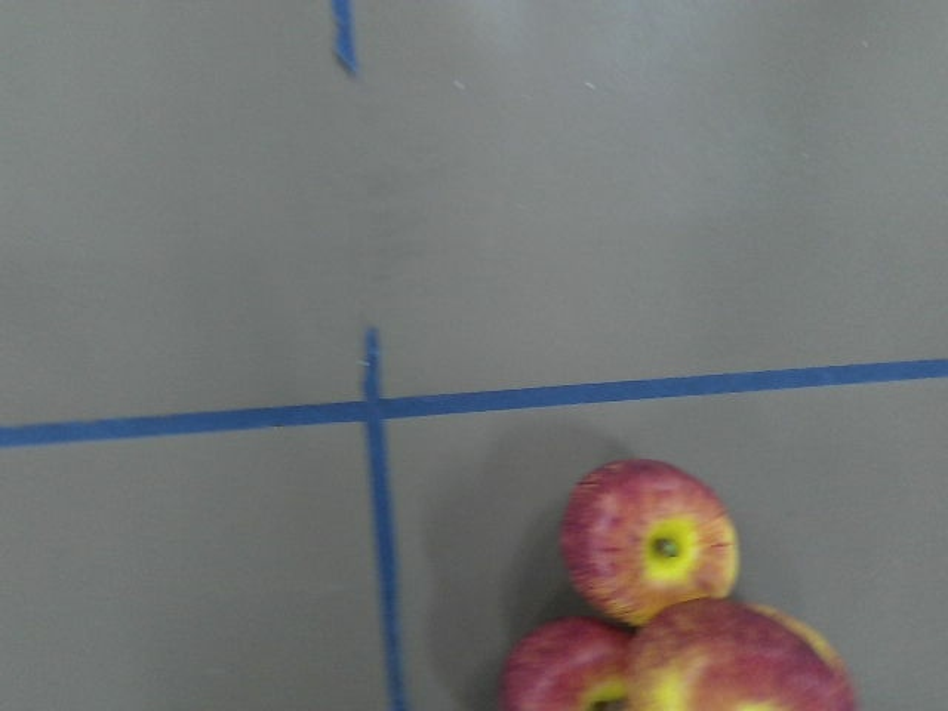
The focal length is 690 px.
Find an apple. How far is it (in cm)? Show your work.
Location: (646, 533)
Edge pixels: (567, 563), (725, 510)
Apparent size = √((725 - 567)² + (563 - 510)²) = 167 px
True size ≈ 6.7 cm
Depth = focal length × true size / apparent size = 690 × 6.7 / 167 = 27.7 cm
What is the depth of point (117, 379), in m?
0.323
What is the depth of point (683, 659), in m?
0.240
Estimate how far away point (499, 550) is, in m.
0.324
